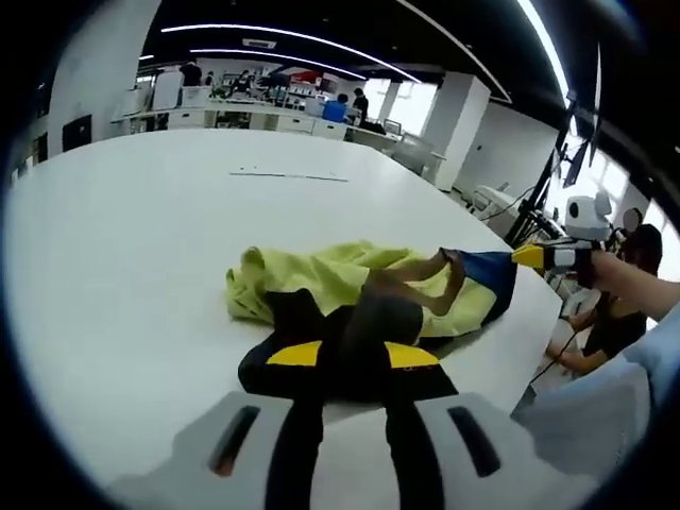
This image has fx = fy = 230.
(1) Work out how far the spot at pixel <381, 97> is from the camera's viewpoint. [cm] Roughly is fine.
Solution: Approximately 539 centimetres
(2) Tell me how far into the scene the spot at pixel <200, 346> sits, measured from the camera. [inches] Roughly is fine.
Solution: Approximately 5 inches
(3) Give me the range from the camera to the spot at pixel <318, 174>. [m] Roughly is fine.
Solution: Approximately 0.52 metres
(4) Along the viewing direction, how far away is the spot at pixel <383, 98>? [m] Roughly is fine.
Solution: Approximately 5.38 metres
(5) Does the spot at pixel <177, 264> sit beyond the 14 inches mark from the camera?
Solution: No
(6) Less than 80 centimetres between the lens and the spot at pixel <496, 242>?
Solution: Yes
